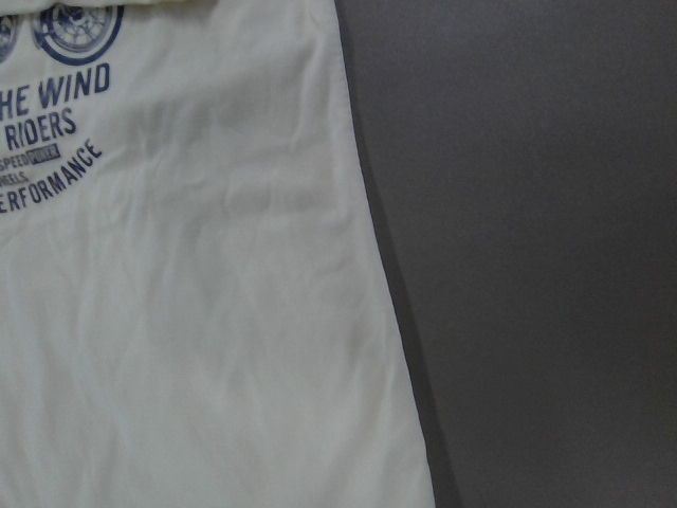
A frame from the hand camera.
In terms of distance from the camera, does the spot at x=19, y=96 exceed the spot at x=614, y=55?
yes

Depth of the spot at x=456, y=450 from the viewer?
20.6 cm

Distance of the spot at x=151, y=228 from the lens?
23.5 cm

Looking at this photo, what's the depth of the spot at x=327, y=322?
21.6 cm

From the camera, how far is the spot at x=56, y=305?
24.7 cm

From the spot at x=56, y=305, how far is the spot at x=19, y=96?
10.8 cm

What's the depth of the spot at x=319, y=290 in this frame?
21.6 cm

